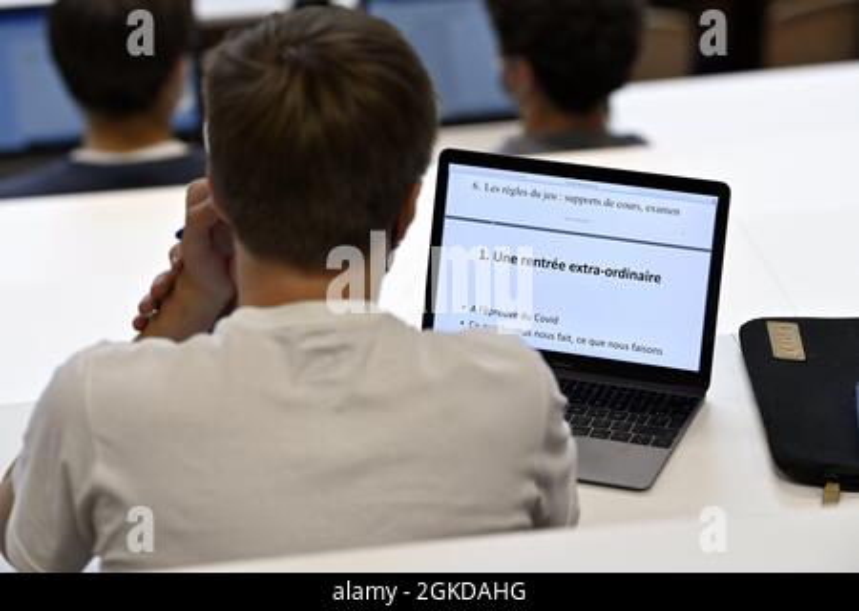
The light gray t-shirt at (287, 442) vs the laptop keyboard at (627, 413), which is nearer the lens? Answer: The light gray t-shirt.
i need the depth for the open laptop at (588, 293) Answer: 2.40 m.
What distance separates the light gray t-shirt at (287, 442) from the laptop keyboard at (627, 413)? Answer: 0.56 m.
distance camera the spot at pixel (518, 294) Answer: 2.42 m.
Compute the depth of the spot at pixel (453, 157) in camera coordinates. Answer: 2.42 m.
